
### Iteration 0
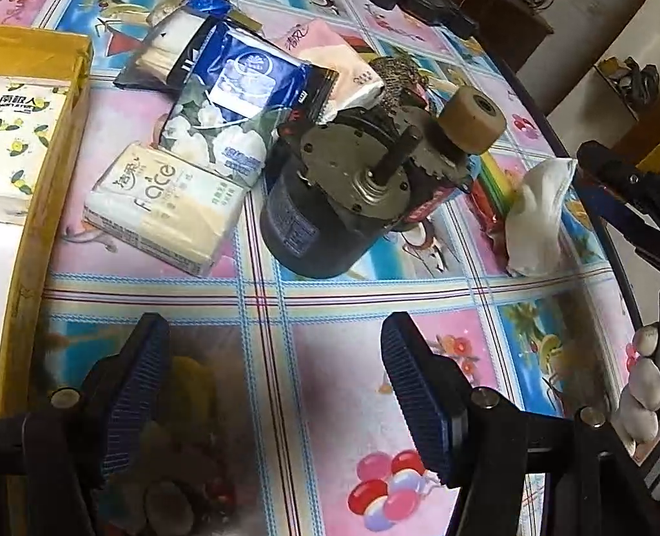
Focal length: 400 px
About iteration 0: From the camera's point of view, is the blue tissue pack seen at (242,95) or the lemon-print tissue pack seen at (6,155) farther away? The blue tissue pack.

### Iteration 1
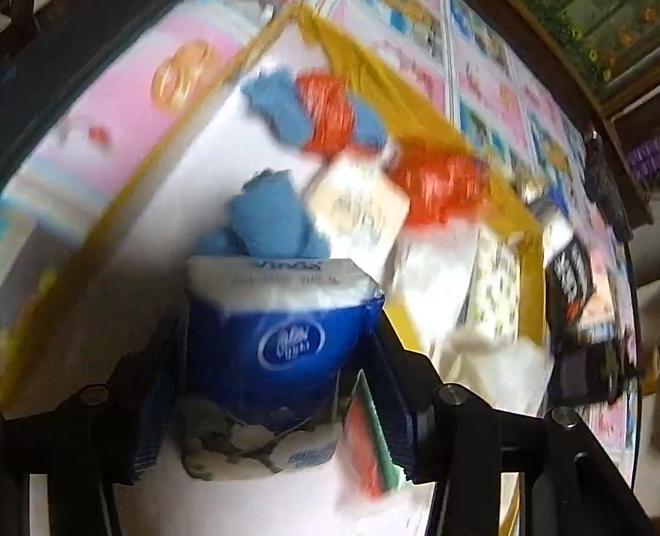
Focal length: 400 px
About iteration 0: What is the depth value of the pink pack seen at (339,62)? 0.233m.
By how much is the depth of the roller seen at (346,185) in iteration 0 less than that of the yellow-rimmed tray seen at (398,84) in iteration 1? 0.040m.
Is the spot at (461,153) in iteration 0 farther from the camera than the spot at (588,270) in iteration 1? No.
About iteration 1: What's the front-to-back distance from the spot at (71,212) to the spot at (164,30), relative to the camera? 0.046m.
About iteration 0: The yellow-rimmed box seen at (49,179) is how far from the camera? 0.124m.
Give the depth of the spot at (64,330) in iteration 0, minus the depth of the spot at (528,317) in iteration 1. -0.102m.
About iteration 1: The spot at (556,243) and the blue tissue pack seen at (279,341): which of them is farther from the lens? The spot at (556,243).
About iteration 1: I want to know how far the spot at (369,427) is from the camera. 0.169m.
